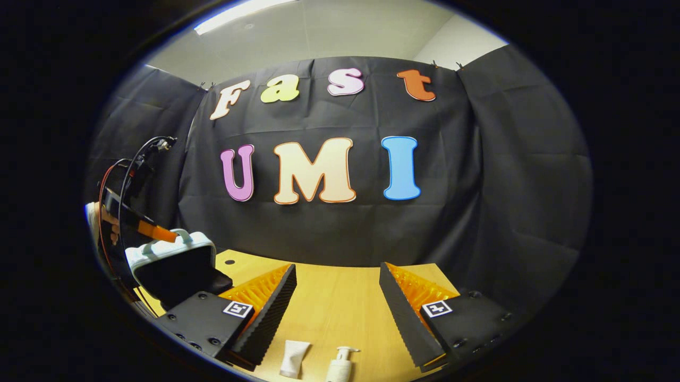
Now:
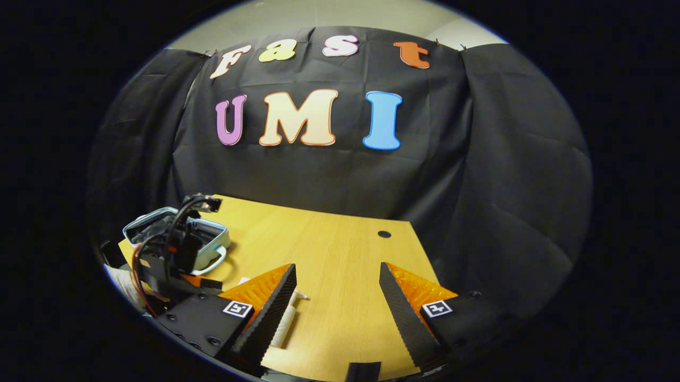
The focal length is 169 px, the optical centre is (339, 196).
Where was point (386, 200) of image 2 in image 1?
[411, 249]
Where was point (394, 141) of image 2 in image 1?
[415, 189]
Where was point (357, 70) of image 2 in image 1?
[368, 112]
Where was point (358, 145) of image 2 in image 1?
[379, 198]
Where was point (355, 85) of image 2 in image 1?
[369, 131]
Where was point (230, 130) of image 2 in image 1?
[240, 185]
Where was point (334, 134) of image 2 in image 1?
[355, 189]
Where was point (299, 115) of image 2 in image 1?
[314, 169]
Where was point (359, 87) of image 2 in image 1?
[373, 133]
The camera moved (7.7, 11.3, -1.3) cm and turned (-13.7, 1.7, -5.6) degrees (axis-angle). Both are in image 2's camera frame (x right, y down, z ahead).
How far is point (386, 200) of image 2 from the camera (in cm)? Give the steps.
In image 1: (411, 249)
Lens distortion: too large to triangulate
Depth ≈ 80.4 cm
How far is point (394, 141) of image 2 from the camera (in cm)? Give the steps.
In image 1: (415, 189)
Lens distortion: too large to triangulate
Depth ≈ 70.6 cm
